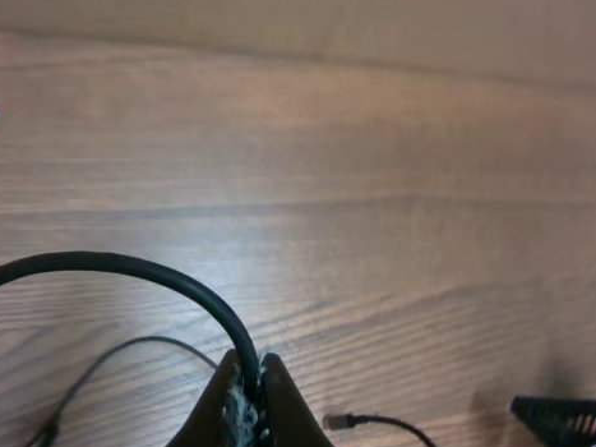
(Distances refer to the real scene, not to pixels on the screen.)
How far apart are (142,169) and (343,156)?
20.1 cm

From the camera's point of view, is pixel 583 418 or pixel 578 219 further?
pixel 578 219

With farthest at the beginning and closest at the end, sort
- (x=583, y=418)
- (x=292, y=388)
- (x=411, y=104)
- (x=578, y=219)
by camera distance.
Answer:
(x=578, y=219) → (x=411, y=104) → (x=583, y=418) → (x=292, y=388)

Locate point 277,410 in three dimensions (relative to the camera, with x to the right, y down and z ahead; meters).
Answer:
(-0.003, 0.030, 0.065)

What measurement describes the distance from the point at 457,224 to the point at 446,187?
1.68 inches

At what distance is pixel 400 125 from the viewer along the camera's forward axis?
473mm

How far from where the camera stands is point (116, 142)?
0.347m

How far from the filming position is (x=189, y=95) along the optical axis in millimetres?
386

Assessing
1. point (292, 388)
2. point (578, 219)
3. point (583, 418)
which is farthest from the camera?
point (578, 219)

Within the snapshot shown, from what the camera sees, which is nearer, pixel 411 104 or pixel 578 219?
pixel 411 104

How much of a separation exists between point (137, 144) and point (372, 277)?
25.0cm

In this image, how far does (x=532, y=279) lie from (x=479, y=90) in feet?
0.776

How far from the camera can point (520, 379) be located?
1.452 ft

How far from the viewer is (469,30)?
47.1 centimetres

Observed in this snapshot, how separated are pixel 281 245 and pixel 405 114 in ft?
0.725

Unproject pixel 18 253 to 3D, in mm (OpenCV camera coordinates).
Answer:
(-213, 23, 296)

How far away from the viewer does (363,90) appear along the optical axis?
467 millimetres

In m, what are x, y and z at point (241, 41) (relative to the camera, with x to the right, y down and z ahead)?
(-0.057, -0.182, 0.411)

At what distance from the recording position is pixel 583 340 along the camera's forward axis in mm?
490

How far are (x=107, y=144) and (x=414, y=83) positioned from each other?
349mm

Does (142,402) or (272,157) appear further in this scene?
(272,157)

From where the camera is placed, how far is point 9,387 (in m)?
0.273

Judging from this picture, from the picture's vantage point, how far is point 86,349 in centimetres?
29.8
